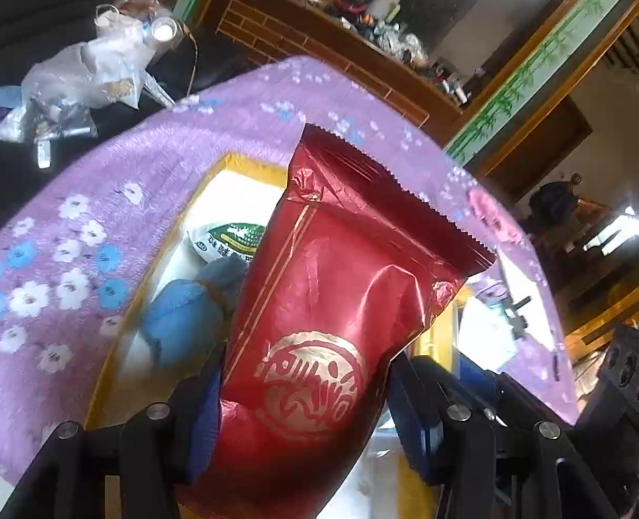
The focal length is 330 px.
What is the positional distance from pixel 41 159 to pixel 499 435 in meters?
0.821

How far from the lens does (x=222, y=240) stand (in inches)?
9.00

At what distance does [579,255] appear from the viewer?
8.828 ft

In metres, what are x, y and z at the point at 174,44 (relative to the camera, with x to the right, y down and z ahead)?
(-0.482, -0.733, 0.843)

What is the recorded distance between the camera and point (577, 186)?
274.4cm

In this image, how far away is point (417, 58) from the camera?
1.106 meters

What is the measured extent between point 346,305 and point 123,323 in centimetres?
10.8

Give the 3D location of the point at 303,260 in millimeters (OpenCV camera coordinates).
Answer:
(-5, 0, 104)

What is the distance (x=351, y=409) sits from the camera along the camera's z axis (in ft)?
0.325

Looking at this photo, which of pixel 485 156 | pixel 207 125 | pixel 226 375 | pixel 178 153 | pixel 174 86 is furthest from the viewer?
pixel 485 156

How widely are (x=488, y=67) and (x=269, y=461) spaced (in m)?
1.599

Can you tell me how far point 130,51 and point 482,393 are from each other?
1074 mm

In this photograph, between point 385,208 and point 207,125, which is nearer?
point 385,208

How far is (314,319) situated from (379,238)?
3.5 cm

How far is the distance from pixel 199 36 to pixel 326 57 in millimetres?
516

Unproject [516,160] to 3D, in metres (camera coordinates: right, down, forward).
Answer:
(2.736, -1.372, 3.754)

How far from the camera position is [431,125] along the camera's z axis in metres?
1.256

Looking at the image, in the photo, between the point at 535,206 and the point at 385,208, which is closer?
the point at 385,208

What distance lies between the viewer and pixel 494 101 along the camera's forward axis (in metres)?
1.233

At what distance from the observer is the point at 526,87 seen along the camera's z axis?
1.130 metres

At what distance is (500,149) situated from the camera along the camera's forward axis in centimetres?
128.8

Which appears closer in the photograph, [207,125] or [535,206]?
[207,125]

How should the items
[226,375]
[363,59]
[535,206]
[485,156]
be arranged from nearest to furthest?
1. [226,375]
2. [363,59]
3. [485,156]
4. [535,206]
